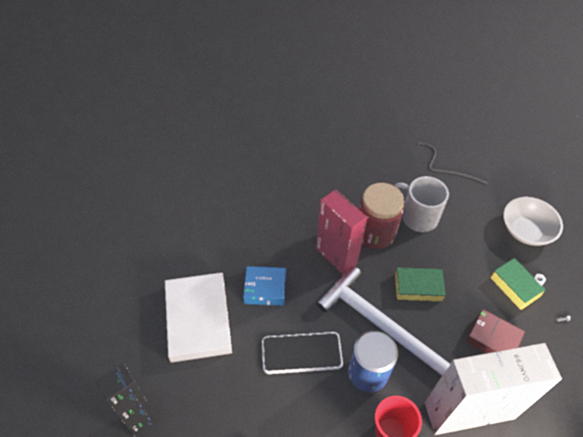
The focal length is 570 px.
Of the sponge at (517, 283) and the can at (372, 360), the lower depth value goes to the can.
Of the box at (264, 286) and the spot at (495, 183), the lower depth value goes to the box at (264, 286).
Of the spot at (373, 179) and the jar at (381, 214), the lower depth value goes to the jar at (381, 214).
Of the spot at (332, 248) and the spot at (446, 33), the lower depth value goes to the spot at (332, 248).
